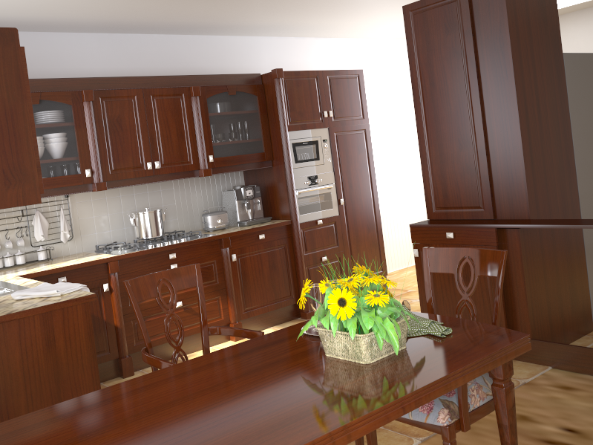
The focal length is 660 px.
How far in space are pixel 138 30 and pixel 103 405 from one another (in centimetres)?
390

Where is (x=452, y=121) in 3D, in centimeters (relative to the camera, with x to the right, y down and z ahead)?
(96, -63, 404)

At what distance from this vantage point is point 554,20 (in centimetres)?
398

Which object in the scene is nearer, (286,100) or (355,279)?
(355,279)

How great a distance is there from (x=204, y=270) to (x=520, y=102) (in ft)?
8.14

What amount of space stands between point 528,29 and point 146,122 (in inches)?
103

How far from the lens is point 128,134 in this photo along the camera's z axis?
15.0 feet

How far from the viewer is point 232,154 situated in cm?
515

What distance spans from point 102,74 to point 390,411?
414 cm

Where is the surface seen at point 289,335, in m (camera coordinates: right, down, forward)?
(-0.02, 0.36, 2.14)

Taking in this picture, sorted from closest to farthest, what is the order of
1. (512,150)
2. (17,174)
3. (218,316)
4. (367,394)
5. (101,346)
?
(367,394), (17,174), (512,150), (101,346), (218,316)

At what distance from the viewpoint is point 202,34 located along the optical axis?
547 cm

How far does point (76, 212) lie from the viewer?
4828 millimetres

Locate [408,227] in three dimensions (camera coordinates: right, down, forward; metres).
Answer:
(1.21, 0.05, 7.14)

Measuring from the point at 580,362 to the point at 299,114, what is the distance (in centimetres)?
289

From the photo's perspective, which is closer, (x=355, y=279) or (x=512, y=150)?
(x=355, y=279)

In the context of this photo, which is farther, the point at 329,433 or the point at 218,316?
the point at 218,316

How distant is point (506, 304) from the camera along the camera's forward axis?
385 centimetres

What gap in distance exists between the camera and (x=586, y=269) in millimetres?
4168

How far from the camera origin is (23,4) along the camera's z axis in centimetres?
388

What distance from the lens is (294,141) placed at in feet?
17.7

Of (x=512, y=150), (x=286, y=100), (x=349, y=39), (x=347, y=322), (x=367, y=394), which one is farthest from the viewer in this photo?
(x=349, y=39)

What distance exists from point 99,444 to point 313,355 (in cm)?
66
